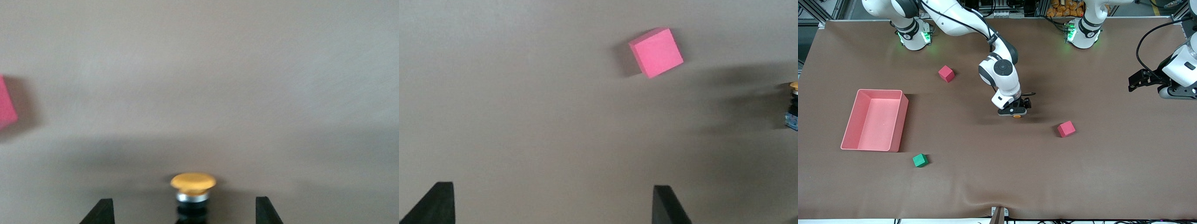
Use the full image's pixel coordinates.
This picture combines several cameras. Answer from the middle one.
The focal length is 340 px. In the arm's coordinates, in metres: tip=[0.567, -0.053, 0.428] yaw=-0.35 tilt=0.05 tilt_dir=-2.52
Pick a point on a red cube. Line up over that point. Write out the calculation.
Red cube: pixel (657, 53)
Going straight down, the gripper lands at: (576, 79)
Offset right in the picture ≈ 0.128 m
Offset up in the picture ≈ 0.047 m
Picture right, in the arm's axes = (cos(yaw), sin(yaw)) = (cos(-0.35), sin(-0.35)) = (0.939, -0.343)
Picture up, in the arm's axes = (-sin(yaw), cos(yaw)) = (0.343, 0.939)
Move = offset right * picture right + offset up * picture up = 0.128 * (0.939, -0.343) + 0.047 * (0.343, 0.939) = (0.136, 0.000) m
New position = tip + move = (0.567, -0.053) + (0.136, 0.000) = (0.703, -0.053) m
Distance to move = sqrt(0.136^2 + 0.000^2) = 0.136 m
Lined up before moving (within 0.02 m)? 0.136 >= 0.02, so no
